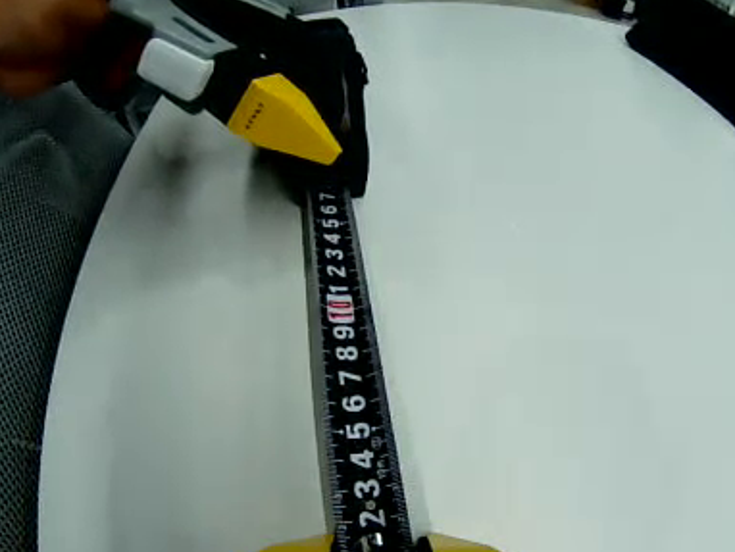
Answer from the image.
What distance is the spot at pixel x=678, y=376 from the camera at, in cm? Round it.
Depth: 14 centimeters.

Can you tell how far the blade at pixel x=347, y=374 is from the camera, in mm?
Approximately 138 millimeters.

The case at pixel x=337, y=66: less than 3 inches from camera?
No.

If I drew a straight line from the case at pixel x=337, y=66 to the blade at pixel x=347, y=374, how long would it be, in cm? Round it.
approx 13 centimeters

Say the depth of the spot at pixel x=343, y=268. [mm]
The spot at pixel x=343, y=268 sits about 170 millimeters away.

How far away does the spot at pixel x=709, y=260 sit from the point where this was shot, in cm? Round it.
Looks like 18 centimeters.

